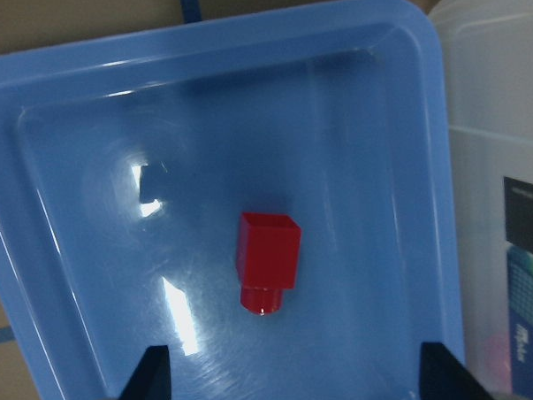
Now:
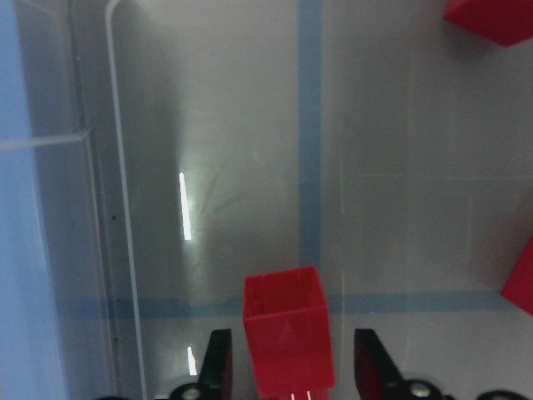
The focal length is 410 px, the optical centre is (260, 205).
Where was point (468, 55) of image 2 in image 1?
out of view
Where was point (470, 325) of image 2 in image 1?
out of view
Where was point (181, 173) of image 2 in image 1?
out of view
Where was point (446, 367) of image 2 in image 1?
out of view
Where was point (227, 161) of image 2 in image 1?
out of view
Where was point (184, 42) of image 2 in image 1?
out of view
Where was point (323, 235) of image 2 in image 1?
out of view
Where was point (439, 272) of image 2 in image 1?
out of view
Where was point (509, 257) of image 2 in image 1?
out of view
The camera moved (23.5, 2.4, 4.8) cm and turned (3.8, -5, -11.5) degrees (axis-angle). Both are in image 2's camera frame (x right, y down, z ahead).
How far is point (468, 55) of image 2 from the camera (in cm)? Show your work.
Match in image 1: out of view, so can't triangulate
Depth: about 17.8 cm
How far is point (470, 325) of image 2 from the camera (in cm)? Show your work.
Match in image 1: out of view, so can't triangulate
Depth: about 20.1 cm
